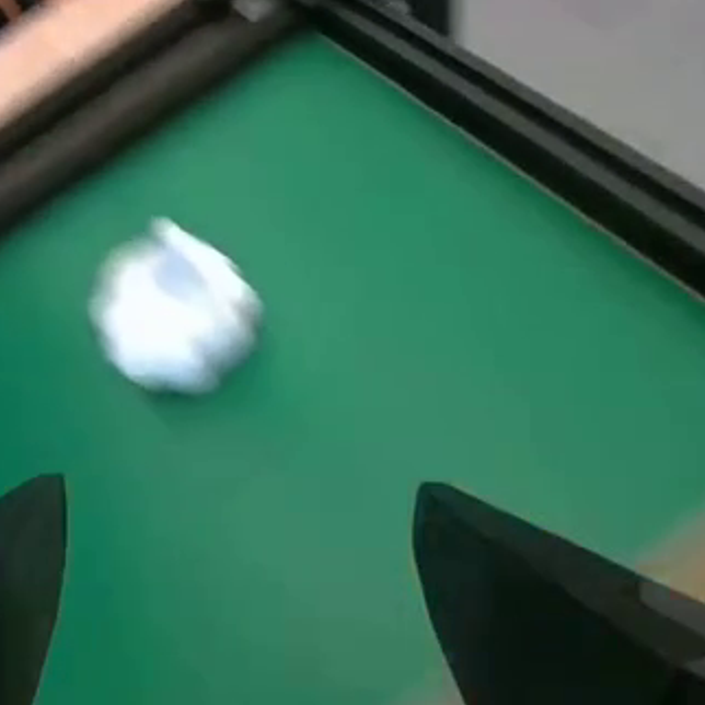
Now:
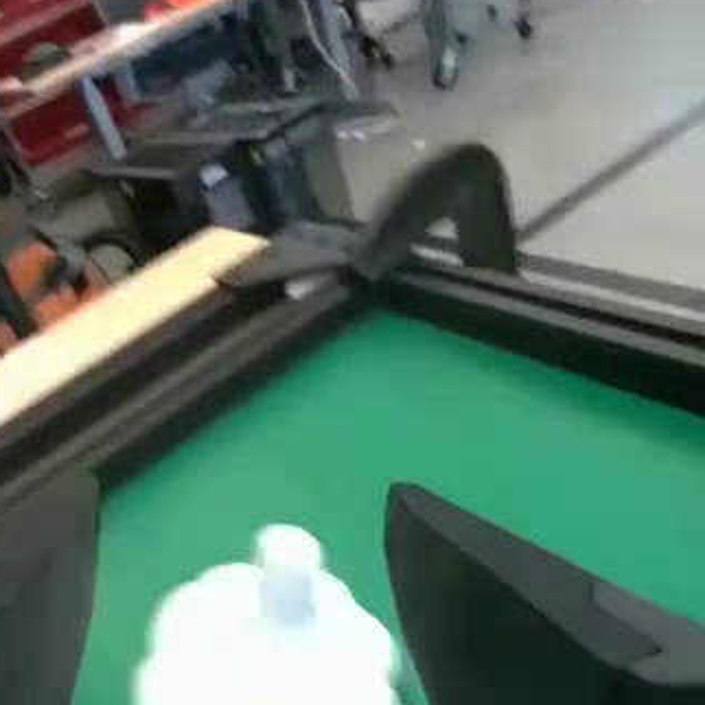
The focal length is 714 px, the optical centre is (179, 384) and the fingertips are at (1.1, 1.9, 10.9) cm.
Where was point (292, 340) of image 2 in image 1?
[240, 59]
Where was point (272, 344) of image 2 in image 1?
[229, 64]
